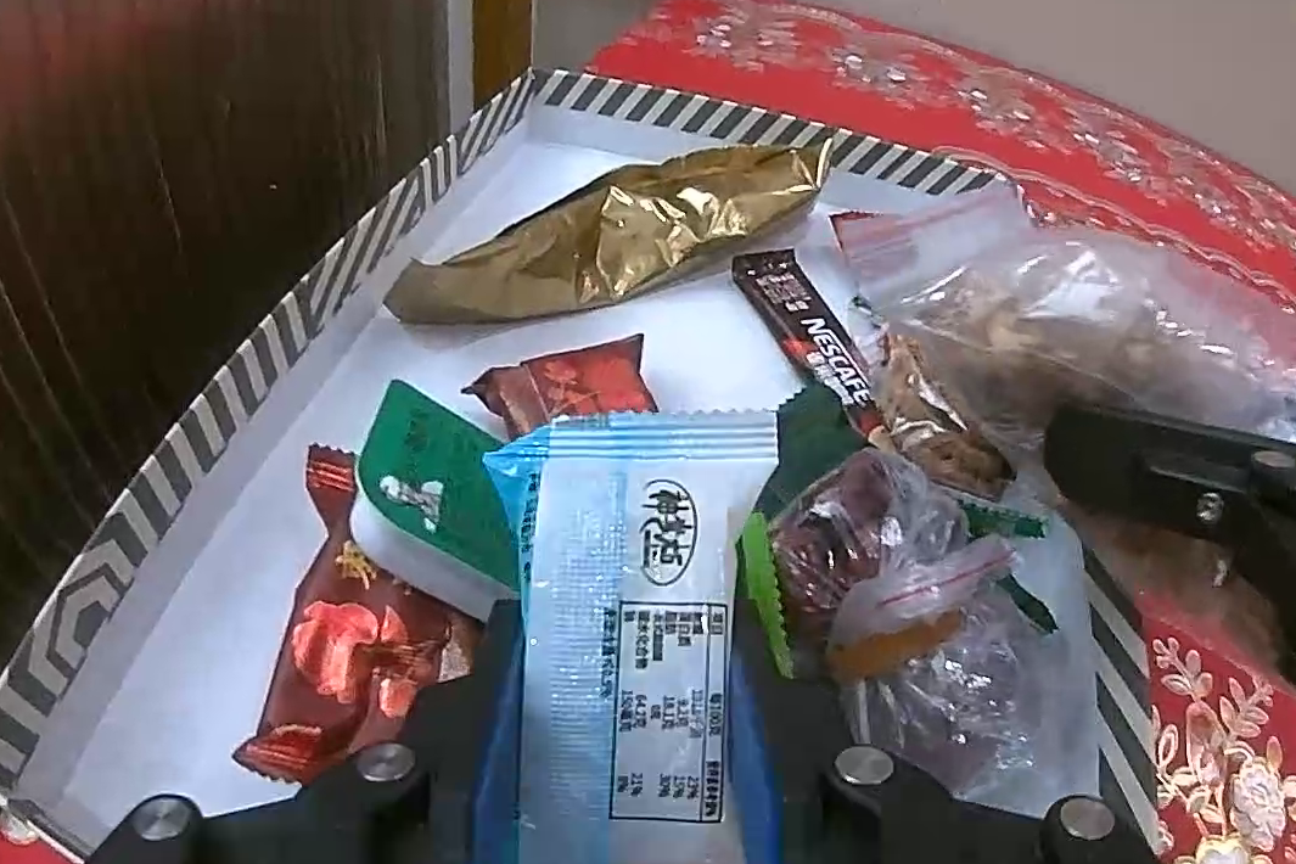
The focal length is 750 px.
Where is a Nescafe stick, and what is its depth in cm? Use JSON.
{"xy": [812, 338], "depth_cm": 22.8}
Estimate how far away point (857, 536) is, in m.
0.14
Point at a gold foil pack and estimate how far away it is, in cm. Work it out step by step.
Position in the image: (617, 229)
Opposite edges: (590, 182), (631, 298)
Size in the image = sqrt((631 - 590)**2 + (298 - 182)**2) = 123 px
True size ~ 4.2 cm
Depth = focal length * true size / size in the image = 750 * 4.2 / 123 = 25.6 cm
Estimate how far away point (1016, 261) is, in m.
0.11
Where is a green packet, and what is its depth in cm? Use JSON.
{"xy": [435, 484], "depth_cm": 13.6}
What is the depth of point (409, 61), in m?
0.59
